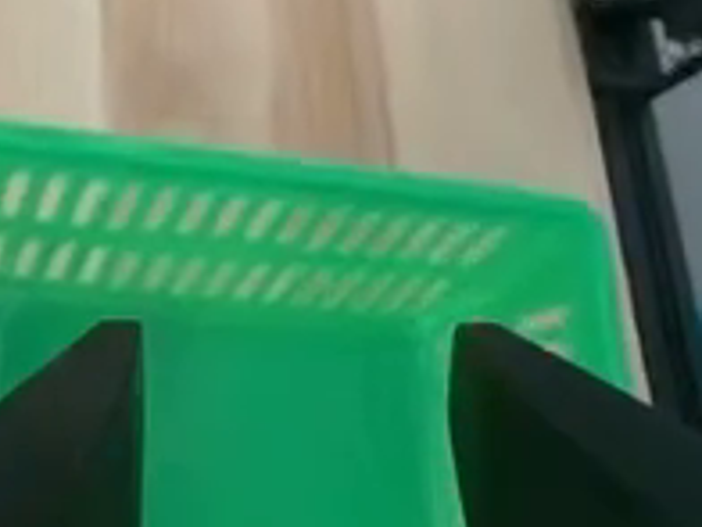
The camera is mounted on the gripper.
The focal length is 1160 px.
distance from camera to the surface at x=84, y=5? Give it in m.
Roughly 0.278 m.
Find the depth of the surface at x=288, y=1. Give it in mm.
About 305 mm from the camera.
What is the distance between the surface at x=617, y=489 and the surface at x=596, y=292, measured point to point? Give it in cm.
Roughly 16.4 cm in a straight line.
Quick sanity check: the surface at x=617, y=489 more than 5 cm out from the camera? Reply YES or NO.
YES
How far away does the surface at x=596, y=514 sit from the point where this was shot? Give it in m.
It's 0.080 m away.
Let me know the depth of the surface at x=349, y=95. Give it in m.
0.304 m.
